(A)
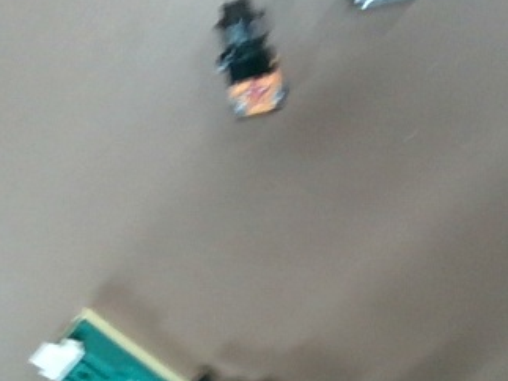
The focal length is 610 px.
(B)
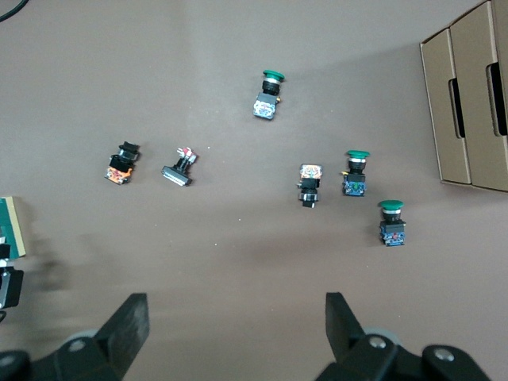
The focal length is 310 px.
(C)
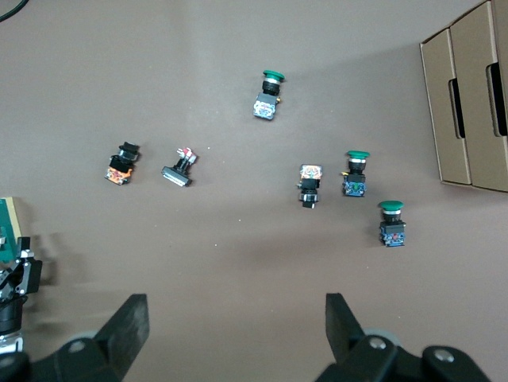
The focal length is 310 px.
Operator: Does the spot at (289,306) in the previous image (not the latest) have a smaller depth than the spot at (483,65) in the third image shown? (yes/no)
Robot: No.
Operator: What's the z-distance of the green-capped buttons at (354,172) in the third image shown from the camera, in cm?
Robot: 53.7 centimeters.
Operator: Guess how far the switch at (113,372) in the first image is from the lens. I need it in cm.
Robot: 47.4 centimeters.
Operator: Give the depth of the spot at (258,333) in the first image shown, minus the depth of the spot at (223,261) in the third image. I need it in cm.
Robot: -8.4 centimeters.
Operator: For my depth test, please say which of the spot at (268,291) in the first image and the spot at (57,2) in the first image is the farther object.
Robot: The spot at (268,291) in the first image.
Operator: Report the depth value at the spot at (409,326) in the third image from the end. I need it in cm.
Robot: 50.1 centimeters.
